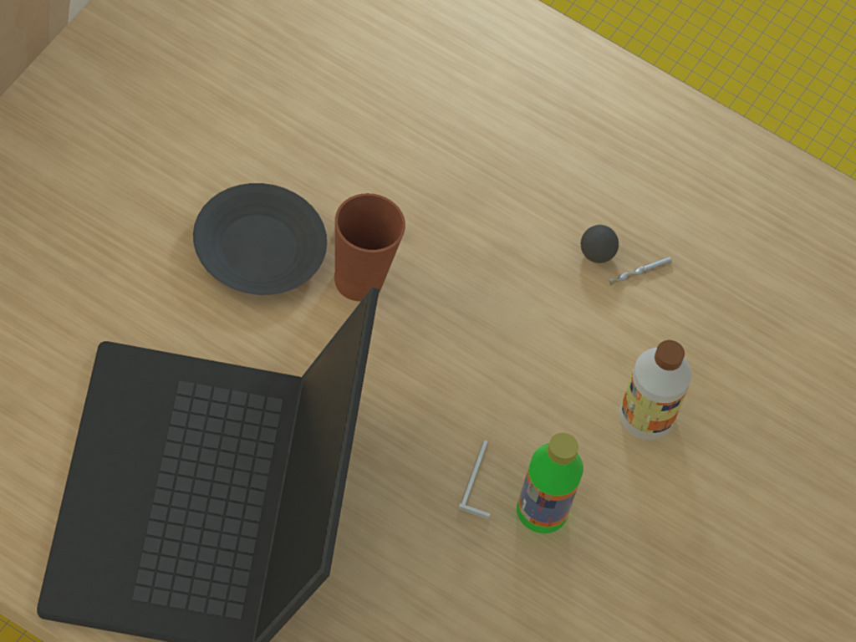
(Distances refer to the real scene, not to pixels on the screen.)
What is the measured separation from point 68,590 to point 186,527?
0.141 m

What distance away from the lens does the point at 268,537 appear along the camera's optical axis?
3.064 meters

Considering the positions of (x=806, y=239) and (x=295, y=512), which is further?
(x=806, y=239)

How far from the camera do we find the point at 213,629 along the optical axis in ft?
9.844

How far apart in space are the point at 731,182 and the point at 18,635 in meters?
1.042

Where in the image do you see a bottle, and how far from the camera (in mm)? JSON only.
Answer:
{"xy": [655, 391], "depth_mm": 3121}

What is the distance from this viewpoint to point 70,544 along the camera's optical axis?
3.031 m

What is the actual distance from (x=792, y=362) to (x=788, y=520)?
19.9 cm

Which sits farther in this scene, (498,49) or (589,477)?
(498,49)

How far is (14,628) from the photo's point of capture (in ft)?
12.029

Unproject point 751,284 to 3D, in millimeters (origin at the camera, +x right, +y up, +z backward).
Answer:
(360, 41, -3324)

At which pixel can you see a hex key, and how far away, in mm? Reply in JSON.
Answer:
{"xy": [471, 484], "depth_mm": 3135}

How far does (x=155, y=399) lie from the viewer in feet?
10.283

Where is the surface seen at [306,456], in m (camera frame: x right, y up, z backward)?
(-0.124, -0.138, -3.037)

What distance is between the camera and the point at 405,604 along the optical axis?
3056 millimetres

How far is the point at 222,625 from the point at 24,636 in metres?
0.723

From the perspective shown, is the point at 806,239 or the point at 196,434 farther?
the point at 806,239

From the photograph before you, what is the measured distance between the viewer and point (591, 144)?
3399 millimetres

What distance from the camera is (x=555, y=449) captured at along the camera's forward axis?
3017 mm
